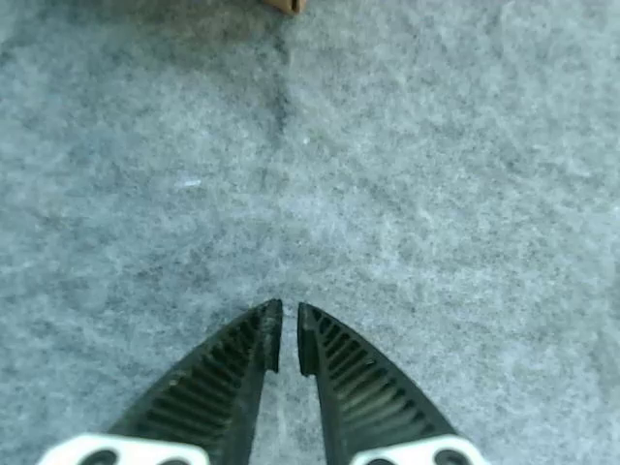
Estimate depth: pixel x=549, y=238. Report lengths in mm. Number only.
144
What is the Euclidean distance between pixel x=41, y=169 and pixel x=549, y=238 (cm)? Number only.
16.0
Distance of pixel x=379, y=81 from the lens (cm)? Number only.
14.4
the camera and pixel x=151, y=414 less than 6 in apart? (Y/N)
Y.
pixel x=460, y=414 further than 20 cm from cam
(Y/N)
N.
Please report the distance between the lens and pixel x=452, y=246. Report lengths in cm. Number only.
14.0
